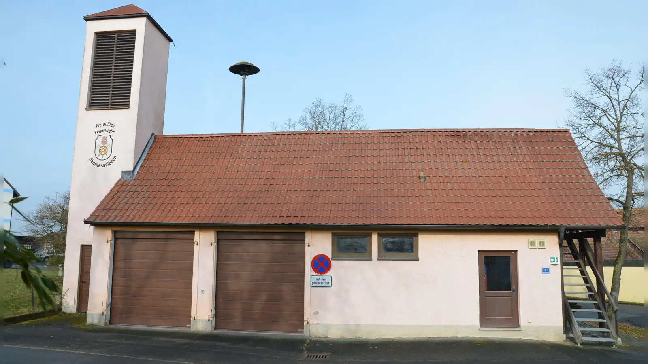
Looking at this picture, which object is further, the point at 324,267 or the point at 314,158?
the point at 314,158

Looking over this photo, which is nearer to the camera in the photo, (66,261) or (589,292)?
(589,292)

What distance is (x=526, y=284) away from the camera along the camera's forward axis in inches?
435

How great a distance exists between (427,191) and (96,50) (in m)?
12.3

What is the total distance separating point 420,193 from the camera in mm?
12078

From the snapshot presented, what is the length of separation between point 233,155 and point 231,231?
3.06 metres

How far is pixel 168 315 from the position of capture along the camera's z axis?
12.0 m

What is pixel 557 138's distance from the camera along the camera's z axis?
44.4 feet

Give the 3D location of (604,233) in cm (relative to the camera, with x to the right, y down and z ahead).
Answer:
(721, 134, 1129)

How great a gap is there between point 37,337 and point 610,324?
1399 centimetres

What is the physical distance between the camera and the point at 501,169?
499 inches

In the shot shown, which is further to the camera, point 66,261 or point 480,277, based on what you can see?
point 66,261

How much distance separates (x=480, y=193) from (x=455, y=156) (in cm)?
173

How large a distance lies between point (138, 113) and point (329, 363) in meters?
10.3

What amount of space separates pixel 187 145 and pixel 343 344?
27.5ft

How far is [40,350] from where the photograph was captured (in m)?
9.50

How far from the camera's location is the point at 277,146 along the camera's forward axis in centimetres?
1438

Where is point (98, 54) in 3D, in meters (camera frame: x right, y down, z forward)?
(-7.85, -4.44, 15.27)

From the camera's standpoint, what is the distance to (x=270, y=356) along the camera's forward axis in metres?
9.51

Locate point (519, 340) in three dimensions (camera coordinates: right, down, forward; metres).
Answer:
(4.81, 3.91, 10.79)

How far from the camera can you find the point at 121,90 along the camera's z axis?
14.9 meters
